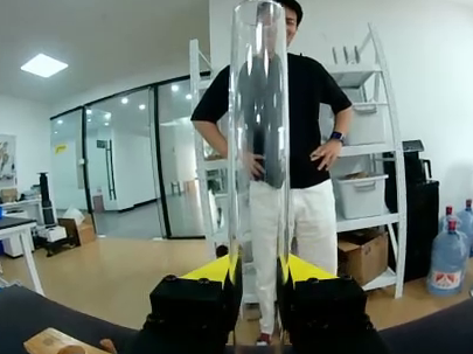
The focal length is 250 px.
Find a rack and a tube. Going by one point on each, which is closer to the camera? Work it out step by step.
Rack: pixel (366, 78), depth ≈ 147.8 cm
Tube: pixel (259, 104), depth ≈ 9.8 cm
Comparison: 9.8 < 147.8
Closer to the camera: tube
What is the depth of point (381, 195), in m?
1.297
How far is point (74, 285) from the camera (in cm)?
159.7
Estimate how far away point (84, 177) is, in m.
3.448
